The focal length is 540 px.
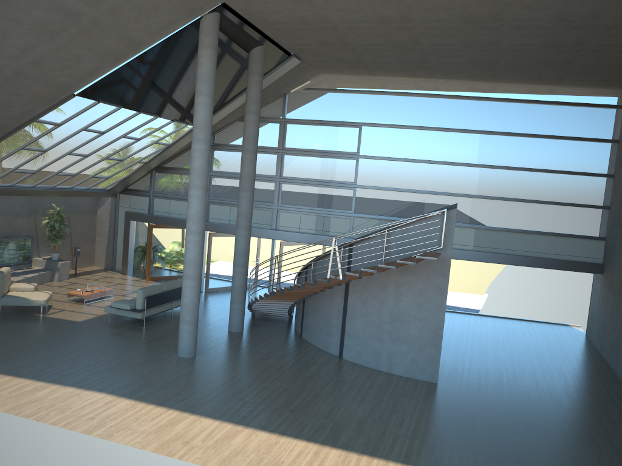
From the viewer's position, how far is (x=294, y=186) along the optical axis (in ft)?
55.2

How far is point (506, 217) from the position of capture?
15.7m

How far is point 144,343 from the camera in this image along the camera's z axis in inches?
462

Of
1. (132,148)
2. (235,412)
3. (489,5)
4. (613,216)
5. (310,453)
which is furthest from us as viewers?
(132,148)

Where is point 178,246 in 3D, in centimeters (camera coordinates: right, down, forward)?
(-472, 47, 1925)

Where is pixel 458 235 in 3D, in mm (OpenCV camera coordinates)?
(4365, 81, 15895)

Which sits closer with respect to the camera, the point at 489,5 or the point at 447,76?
the point at 489,5

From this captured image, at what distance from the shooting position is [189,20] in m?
10.5

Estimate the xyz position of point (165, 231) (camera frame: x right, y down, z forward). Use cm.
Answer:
(-509, -5, 1884)

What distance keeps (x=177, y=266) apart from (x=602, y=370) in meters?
13.6

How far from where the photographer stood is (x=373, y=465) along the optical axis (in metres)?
7.34

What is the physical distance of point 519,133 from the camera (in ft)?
50.5

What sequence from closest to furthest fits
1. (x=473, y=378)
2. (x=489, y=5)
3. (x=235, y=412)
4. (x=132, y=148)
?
(x=235, y=412)
(x=489, y=5)
(x=473, y=378)
(x=132, y=148)

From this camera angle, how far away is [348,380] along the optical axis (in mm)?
10586

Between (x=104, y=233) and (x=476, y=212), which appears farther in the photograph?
(x=104, y=233)

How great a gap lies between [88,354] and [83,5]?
6.50 m

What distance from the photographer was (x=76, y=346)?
36.6 feet

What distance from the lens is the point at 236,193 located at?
17.5 meters

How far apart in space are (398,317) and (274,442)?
167 inches

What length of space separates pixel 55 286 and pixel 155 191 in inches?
179

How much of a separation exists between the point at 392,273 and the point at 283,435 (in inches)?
170

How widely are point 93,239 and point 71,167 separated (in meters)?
5.36

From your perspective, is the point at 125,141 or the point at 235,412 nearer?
the point at 235,412
